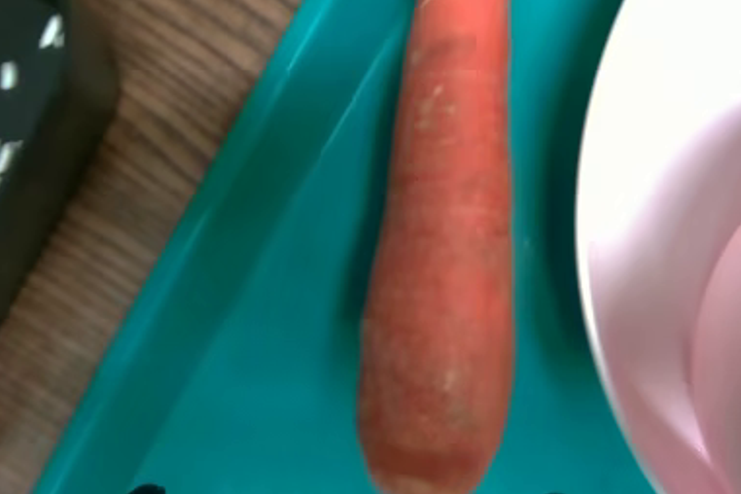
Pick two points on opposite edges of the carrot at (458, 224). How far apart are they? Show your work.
True size ≈ 2.4 cm
Edge pixels: (384, 220), (510, 228)
Size in the image = √((510 - 384)² + (228 - 220)²) = 126 px
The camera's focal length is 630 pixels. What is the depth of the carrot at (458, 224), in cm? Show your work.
Distance = focal length × true size / size in the image = 630 × 2.4 / 126 = 12.0 cm
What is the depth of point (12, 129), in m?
0.135
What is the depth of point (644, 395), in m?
0.130
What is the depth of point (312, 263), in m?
0.138
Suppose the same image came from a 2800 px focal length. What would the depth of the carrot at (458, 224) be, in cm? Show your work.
Distance = focal length × true size / size in the image = 2800 × 2.4 / 126 = 53.3 cm
